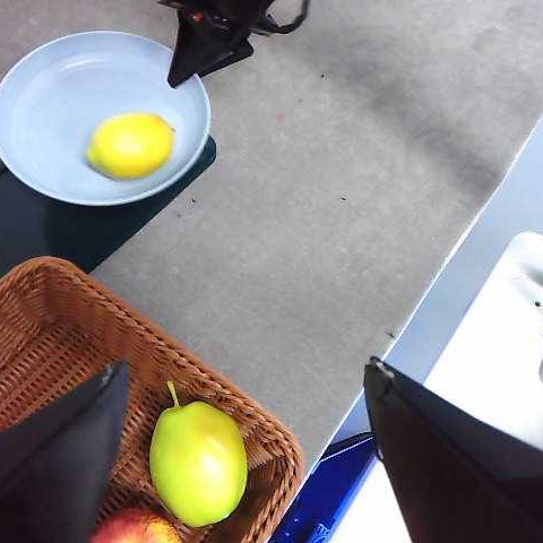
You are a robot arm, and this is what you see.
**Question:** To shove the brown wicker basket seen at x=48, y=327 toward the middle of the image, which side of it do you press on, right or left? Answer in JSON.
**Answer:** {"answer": "left"}

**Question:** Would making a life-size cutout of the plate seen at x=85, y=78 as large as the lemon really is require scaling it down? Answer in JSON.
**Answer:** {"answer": "yes"}

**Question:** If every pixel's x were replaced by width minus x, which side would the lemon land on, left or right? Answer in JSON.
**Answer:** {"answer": "right"}

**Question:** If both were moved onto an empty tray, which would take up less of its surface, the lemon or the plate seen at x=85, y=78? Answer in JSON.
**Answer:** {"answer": "the lemon"}

